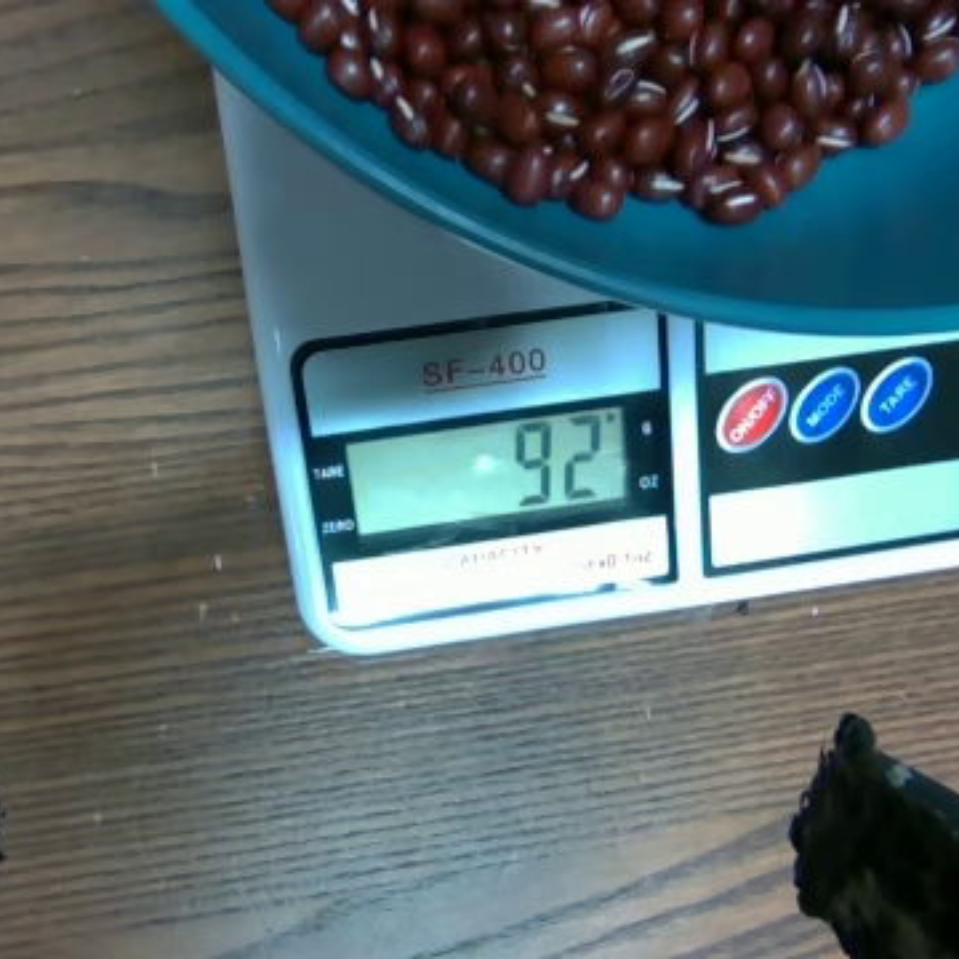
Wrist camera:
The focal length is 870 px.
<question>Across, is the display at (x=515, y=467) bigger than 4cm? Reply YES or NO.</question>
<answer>NO</answer>
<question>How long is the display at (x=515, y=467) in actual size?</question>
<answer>about 5.2cm</answer>
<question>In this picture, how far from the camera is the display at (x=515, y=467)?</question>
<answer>about 16.2cm</answer>
